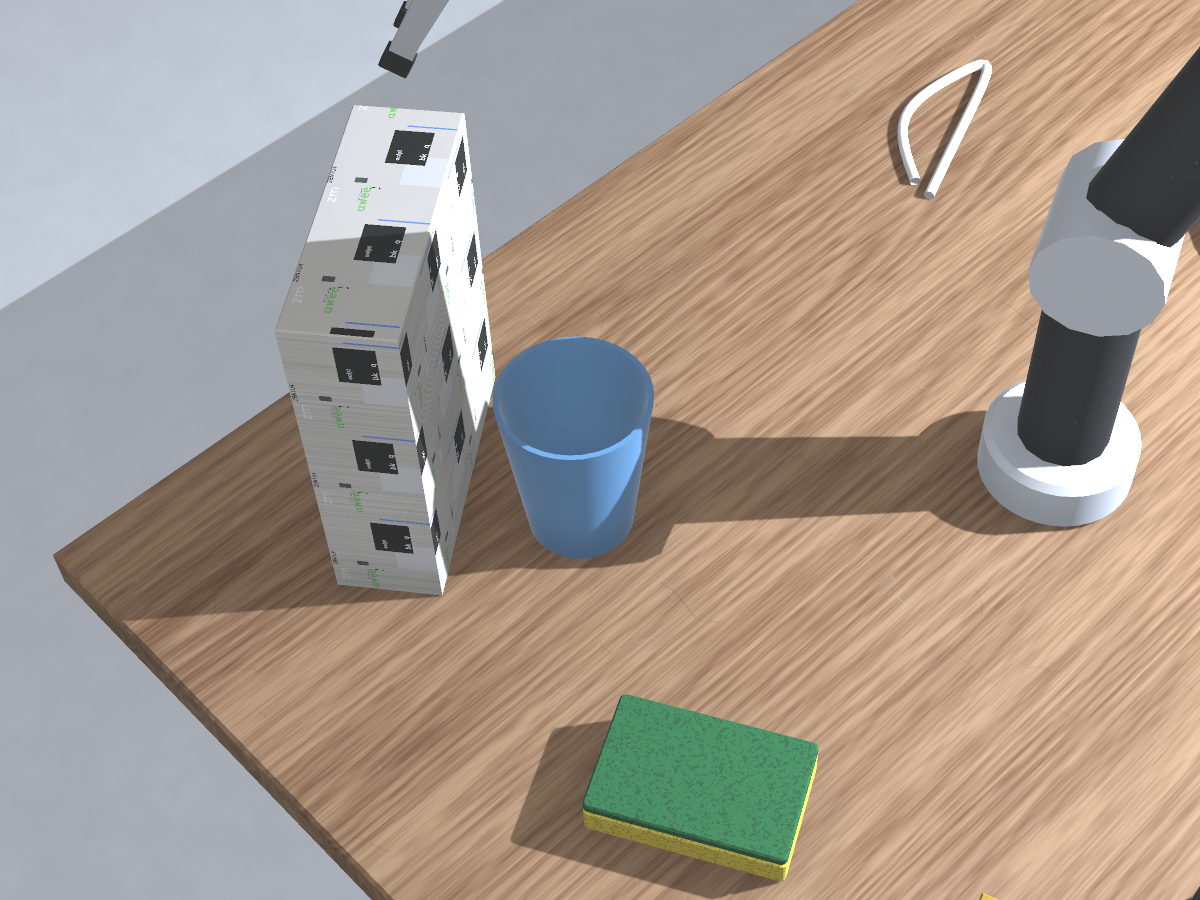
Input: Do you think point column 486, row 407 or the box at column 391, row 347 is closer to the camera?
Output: the box at column 391, row 347
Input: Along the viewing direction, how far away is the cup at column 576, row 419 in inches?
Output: 41.0 inches
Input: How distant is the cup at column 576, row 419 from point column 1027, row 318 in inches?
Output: 11.7 inches
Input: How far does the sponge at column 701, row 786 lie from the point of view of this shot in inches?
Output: 36.2 inches
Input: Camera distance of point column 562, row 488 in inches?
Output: 38.4 inches
